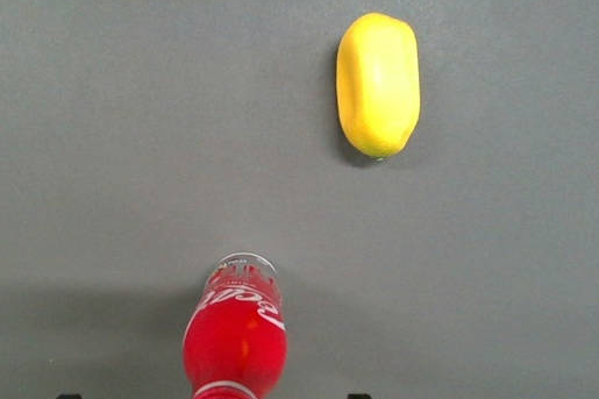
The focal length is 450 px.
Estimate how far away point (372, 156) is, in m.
0.287
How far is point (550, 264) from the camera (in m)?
0.319
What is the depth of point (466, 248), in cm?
31.8
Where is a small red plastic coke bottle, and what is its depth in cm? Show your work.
Location: (236, 336)
Edges: (185, 366), (282, 368)
Size in pixels = sqrt((282 - 185)**2 + (368 - 366)**2) = 97 px
Actual size ~ 4.3 cm
Distance = focal length * actual size / size in pixels = 450 * 4.3 / 97 = 19.9 cm
